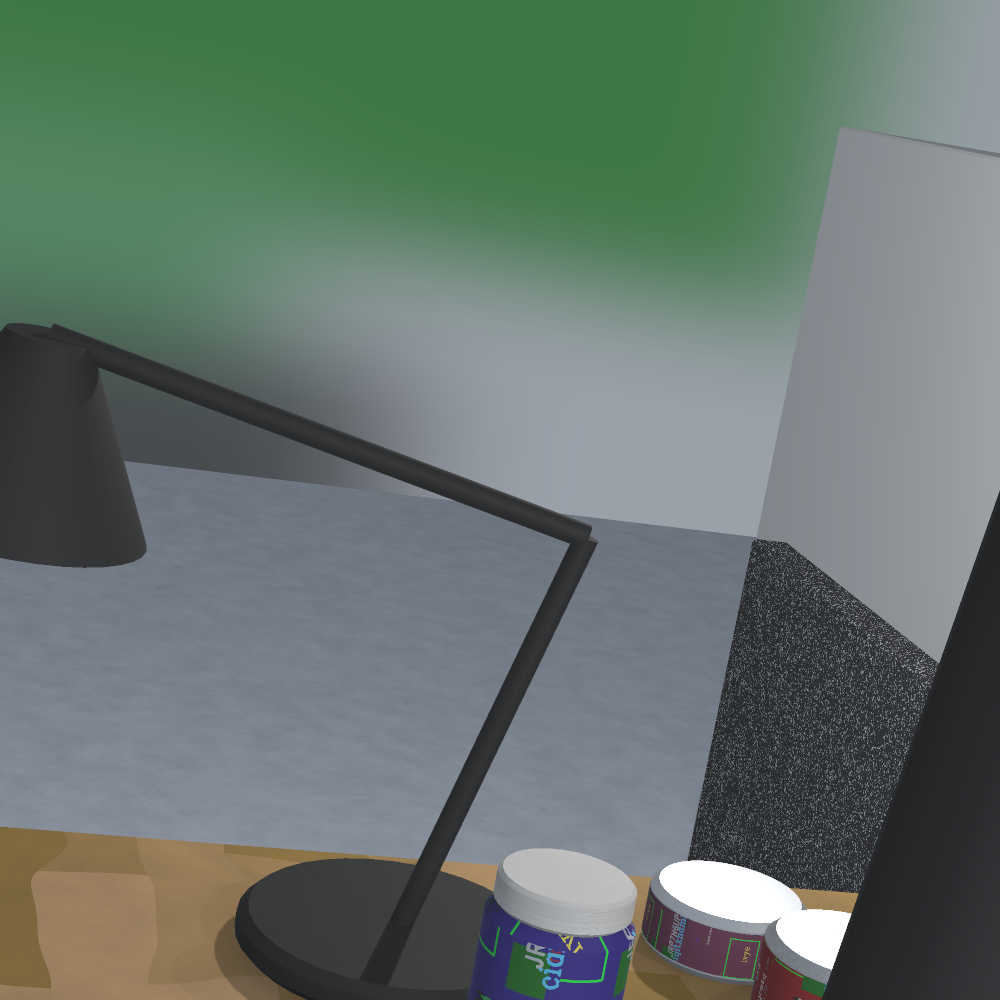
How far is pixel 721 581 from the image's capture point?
5.177 metres

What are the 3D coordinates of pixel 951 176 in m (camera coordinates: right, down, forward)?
(0.637, -0.457, 2.895)

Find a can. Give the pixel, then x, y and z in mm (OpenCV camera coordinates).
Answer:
[713,918], at (110, 215, 1056)

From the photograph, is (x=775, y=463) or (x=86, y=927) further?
(x=775, y=463)

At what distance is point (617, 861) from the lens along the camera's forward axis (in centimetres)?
323.7

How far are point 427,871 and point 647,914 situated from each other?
0.141 meters

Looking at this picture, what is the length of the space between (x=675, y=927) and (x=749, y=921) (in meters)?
0.039

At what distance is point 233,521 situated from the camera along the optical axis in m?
4.923

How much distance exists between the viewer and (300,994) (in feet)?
3.162

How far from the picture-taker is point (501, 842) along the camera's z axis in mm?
3231

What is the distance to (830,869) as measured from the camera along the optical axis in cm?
230.4

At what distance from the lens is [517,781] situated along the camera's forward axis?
11.523 ft

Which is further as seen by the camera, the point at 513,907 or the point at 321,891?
the point at 321,891

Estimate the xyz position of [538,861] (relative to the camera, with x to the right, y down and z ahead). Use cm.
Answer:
(1.7, 15.8, 89.9)

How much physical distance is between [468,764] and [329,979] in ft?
0.407

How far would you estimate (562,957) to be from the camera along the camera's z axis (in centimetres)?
86.1

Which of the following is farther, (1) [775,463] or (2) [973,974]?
(1) [775,463]

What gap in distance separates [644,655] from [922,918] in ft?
13.202
